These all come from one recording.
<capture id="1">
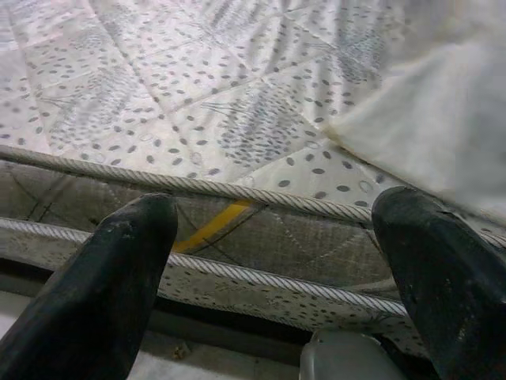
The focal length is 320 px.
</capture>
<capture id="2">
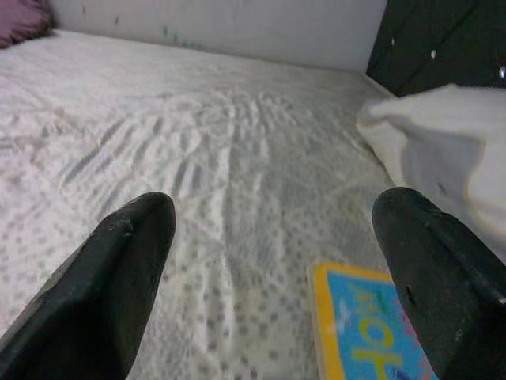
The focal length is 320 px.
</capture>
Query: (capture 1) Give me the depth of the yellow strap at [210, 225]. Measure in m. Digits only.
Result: 0.244
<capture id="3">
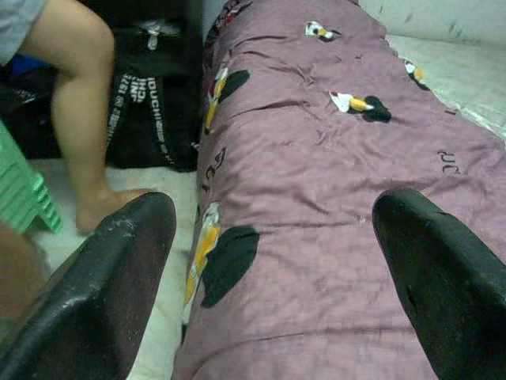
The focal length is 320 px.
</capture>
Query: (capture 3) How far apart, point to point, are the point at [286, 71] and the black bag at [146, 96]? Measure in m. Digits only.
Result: 0.427
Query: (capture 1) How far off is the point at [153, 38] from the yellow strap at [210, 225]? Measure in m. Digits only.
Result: 0.255
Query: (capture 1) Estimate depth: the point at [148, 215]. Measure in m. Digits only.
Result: 0.082
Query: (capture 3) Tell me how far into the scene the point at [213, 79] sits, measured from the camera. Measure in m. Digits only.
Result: 0.924
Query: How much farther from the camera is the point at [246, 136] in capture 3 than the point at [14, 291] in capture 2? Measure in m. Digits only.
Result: 0.254
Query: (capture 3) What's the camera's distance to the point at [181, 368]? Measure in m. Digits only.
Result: 0.363
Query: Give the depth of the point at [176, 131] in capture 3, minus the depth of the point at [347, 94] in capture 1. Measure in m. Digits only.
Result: 0.704
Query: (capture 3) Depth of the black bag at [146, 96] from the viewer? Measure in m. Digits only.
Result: 0.924
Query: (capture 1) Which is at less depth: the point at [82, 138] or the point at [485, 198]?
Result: point at [485, 198]
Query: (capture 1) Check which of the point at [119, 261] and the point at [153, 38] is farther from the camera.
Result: point at [153, 38]
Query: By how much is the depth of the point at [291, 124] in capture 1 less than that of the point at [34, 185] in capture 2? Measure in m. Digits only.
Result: 0.132
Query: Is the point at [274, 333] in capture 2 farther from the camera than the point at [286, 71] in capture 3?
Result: No.
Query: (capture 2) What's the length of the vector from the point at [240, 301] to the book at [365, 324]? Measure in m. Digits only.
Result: 0.119
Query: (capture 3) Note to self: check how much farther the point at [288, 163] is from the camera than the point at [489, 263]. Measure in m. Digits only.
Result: 0.409
